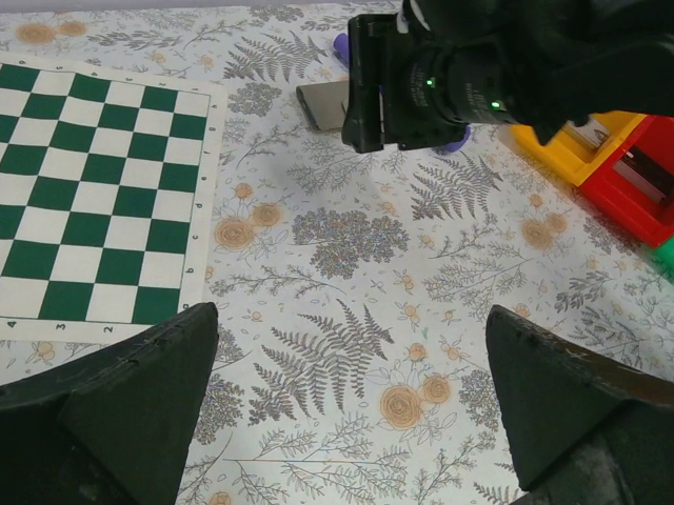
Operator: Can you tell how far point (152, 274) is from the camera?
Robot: 429 millimetres
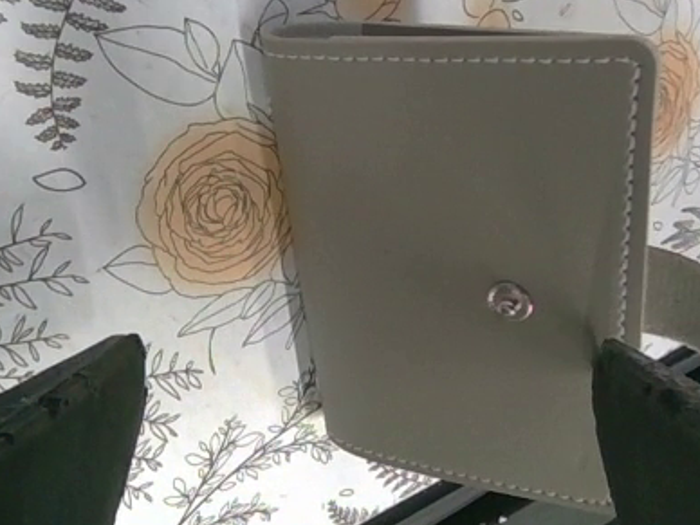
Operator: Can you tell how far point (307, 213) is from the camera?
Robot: 168 millimetres
